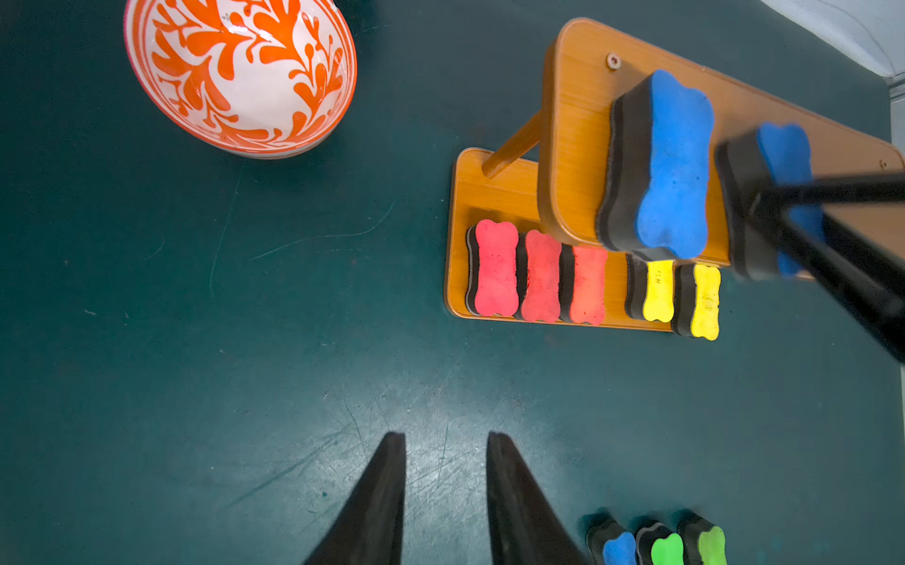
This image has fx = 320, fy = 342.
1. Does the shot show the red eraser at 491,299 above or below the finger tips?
above
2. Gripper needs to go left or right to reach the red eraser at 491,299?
right
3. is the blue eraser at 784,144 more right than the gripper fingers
yes
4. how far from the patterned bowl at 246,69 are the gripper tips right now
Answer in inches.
9.9 inches
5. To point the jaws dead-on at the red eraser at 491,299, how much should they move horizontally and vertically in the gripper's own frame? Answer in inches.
1.3 inches right and 1.5 inches down
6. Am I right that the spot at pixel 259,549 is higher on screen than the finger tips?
no
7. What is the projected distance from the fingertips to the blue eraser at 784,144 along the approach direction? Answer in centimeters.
9.3 centimeters
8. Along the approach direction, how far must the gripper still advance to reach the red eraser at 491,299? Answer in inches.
5.8 inches
